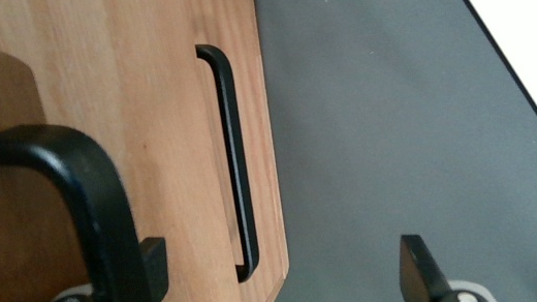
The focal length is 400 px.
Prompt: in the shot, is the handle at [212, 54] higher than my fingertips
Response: yes

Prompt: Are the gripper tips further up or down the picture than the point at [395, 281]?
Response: up

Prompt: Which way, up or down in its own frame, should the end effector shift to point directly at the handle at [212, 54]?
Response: up

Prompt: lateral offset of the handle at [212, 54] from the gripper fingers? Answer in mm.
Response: 48 to the left

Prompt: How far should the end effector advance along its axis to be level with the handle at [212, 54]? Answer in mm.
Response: 98

